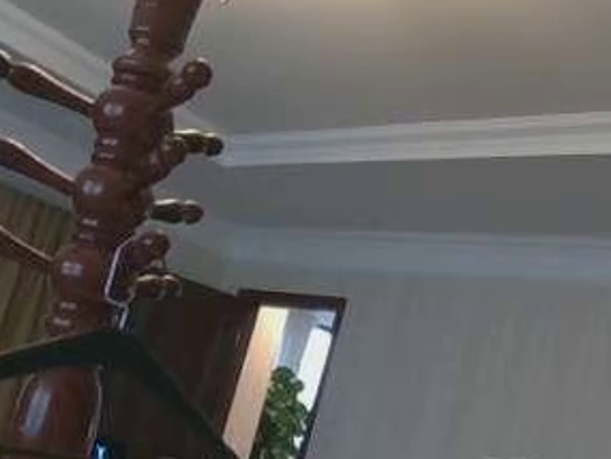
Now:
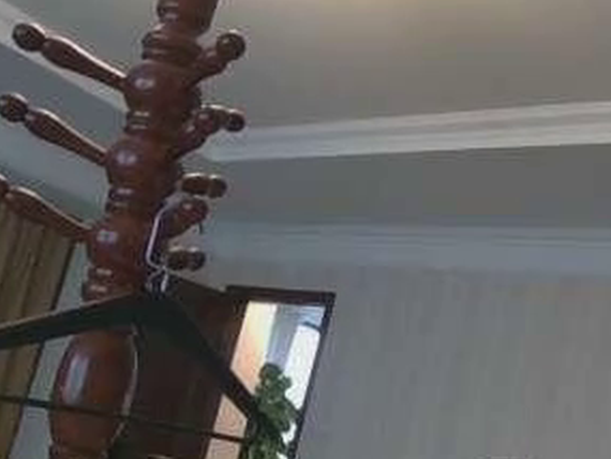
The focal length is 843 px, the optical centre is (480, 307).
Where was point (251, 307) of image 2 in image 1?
[263, 311]
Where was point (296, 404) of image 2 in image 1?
[308, 408]
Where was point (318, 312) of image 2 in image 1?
[329, 316]
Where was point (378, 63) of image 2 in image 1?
[387, 70]
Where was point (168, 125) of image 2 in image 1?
[135, 154]
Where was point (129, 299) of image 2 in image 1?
[91, 335]
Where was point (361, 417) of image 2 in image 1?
[370, 423]
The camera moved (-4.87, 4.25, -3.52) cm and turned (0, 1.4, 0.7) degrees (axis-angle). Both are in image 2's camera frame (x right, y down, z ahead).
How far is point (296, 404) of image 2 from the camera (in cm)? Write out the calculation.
Match in image 1: (308, 408)
Lens distortion: small
Corrected for the turn = (308, 408) rotated by (0, -1.4, -0.7) degrees = (288, 411)
Shift in x = 288 − 296 = -8 px, too small to triangulate
Depth by eye ≈ 485.5 cm
